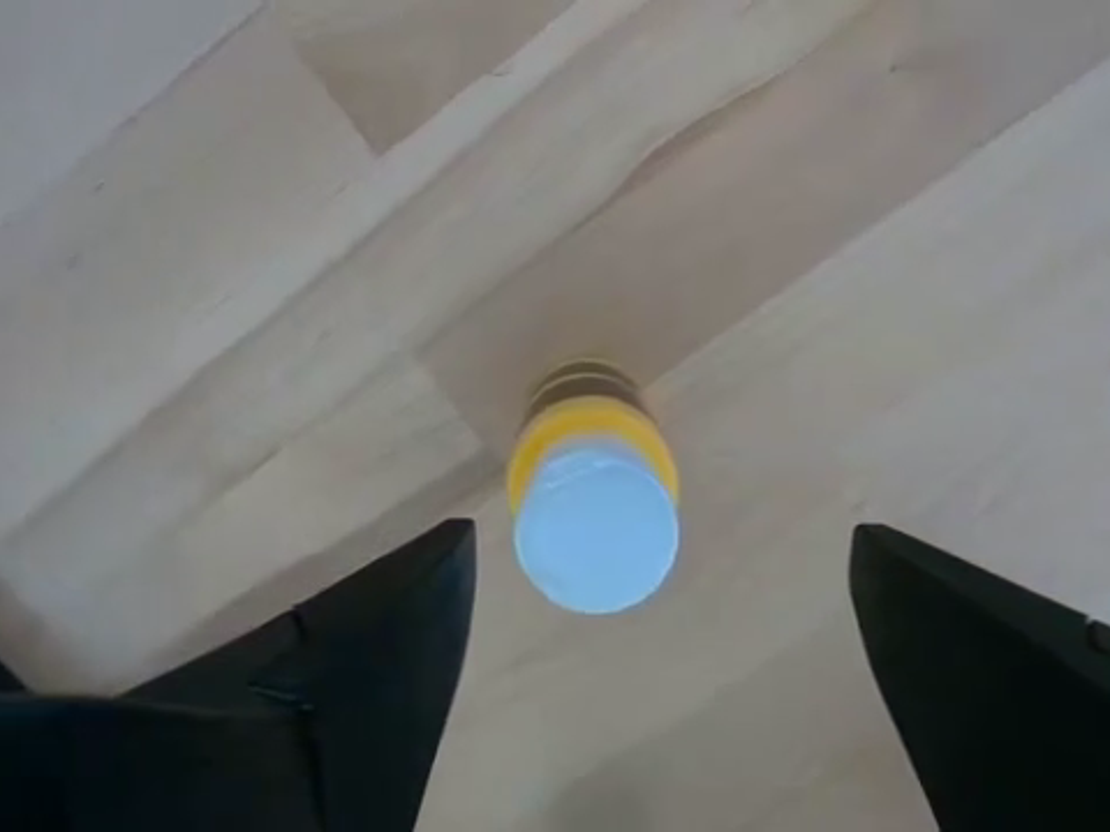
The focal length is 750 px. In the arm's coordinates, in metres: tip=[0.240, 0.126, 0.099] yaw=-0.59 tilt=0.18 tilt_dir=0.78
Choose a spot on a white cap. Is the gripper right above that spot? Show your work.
White cap: pixel (595, 514)
Where the gripper would land: (650, 526)
Gap right in the picture ~ -0.009 m
Gap up in the picture ~ 0.002 m
Picture right, in the arm's axes = (cos(yaw), sin(yaw)) = (cos(-0.59), sin(-0.59)) = (0.831, -0.556)
Picture up, in the arm's axes = (-sin(yaw), cos(yaw)) = (0.556, 0.831)
Move = gap right * picture right + gap up * picture up = -0.009 * (0.831, -0.556) + 0.002 * (0.556, 0.831) = (-0.006, 0.007) m
Target = tip + move = (0.240, 0.126) + (-0.006, 0.007) = (0.234, 0.133) m
Length of the move = sqrt((-0.006)**2 + 0.007**2) = 0.009 m
Lined up (within 0.02 m)? 0.009 < 0.02, so yes
